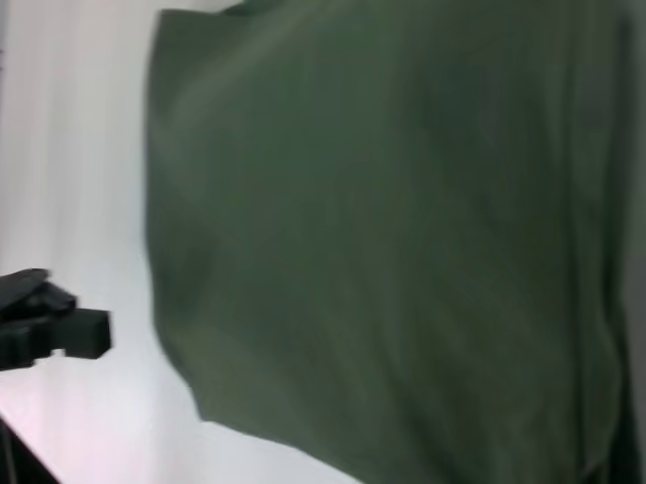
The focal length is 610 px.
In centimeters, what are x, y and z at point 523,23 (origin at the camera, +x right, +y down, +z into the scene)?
(6.4, -7.3, 20.4)

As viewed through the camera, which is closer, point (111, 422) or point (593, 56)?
point (593, 56)

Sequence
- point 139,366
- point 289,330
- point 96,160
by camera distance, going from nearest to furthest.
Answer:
point 289,330 < point 139,366 < point 96,160

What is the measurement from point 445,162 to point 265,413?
0.526 ft

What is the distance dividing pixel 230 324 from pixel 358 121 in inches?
5.22

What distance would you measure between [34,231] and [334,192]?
47.5cm

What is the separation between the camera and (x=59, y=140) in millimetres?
590

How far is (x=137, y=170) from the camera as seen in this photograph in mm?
456

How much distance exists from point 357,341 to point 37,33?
23.20 inches

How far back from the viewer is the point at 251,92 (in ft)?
1.054

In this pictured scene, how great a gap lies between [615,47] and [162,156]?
271 mm

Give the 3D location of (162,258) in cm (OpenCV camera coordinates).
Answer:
(-10.4, 0.9, 38.1)

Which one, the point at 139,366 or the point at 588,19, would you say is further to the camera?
the point at 139,366

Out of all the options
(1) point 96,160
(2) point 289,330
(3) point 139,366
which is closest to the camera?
(2) point 289,330

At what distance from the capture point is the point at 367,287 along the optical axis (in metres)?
0.251

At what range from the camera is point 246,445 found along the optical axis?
330 mm

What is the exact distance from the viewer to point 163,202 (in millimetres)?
381

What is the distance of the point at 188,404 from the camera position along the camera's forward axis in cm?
38.0

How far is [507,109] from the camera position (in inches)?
8.11

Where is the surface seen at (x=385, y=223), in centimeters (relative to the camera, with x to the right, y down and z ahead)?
(2.2, -0.8, 24.4)

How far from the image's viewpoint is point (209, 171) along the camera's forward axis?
343 mm

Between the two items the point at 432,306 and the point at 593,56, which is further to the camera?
the point at 432,306

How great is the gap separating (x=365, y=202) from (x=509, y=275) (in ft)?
0.236
